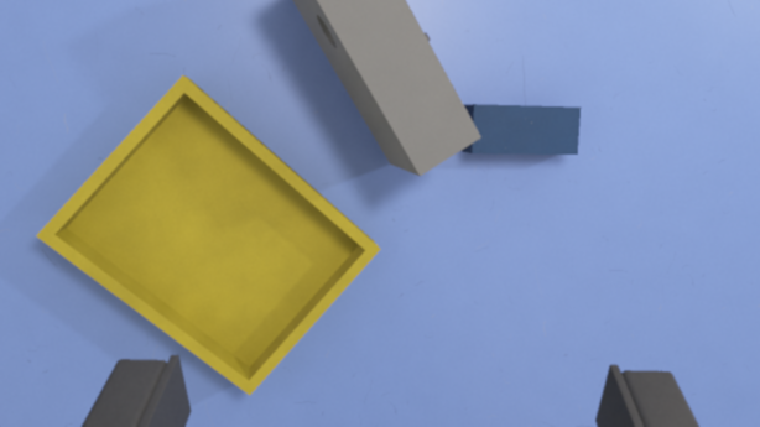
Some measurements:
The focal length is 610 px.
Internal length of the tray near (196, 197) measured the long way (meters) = 0.133
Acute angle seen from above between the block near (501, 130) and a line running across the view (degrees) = 1
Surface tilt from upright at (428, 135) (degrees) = 90
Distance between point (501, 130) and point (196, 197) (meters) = 0.186
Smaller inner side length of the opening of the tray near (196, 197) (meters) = 0.102
